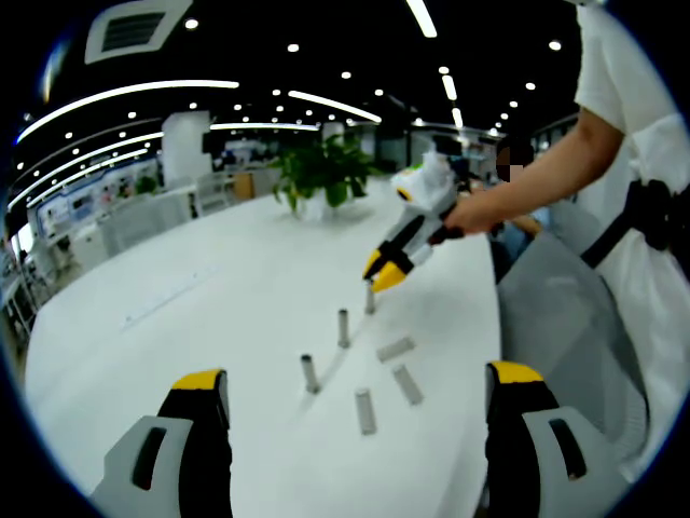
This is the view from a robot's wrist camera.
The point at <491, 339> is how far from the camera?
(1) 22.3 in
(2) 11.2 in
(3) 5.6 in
2
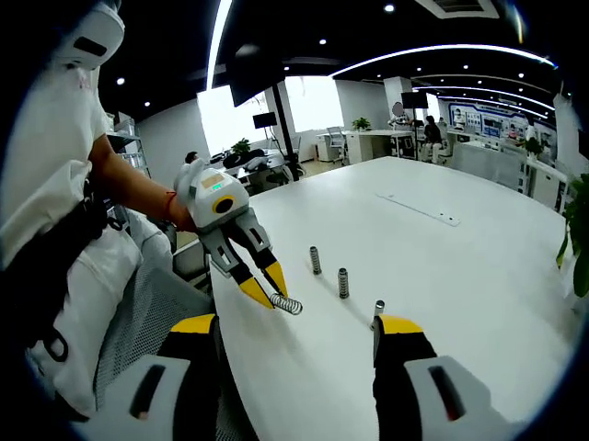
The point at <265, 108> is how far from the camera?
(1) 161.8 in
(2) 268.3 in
1
